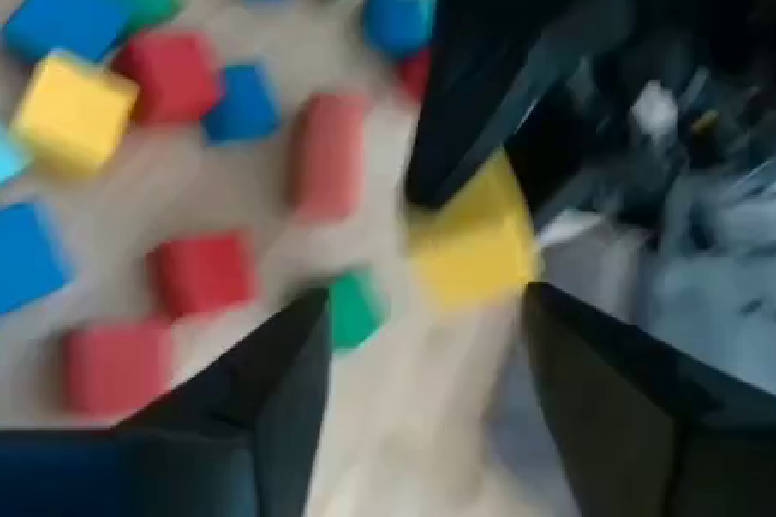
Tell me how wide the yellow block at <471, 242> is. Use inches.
around 1.3 inches

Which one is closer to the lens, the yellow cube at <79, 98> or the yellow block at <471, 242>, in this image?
the yellow block

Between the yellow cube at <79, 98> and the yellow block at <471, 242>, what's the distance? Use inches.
around 5.5 inches

